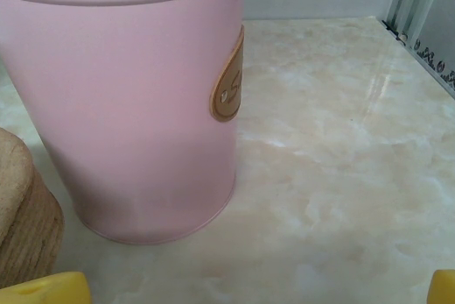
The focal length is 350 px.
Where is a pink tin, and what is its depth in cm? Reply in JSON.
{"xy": [128, 93], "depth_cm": 12.5}
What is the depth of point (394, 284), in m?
0.188
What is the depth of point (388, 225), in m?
0.215
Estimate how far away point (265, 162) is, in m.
0.247
